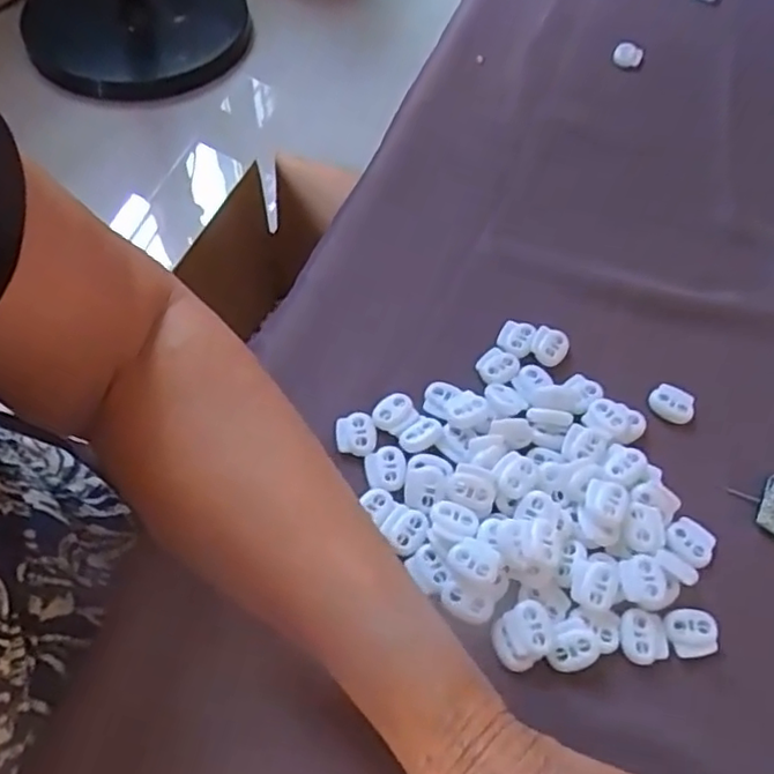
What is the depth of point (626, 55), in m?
0.503
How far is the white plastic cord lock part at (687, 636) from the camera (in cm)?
29.4
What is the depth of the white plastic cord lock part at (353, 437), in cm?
33.8
